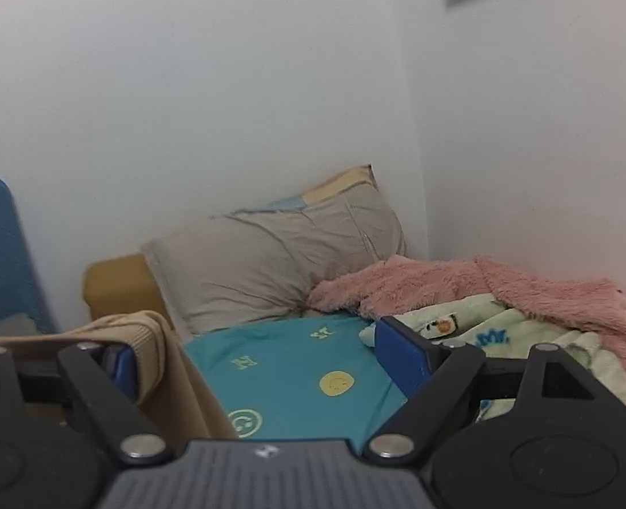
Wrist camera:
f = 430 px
[INFO] the spot at (325, 108) depth estimate: 1188 mm
[INFO] the teal patterned bedsheet at pixel (296, 383) depth estimate: 802 mm
[INFO] the spot at (374, 141) depth estimate: 1238 mm
[INFO] the spot at (618, 42) depth estimate: 507 mm
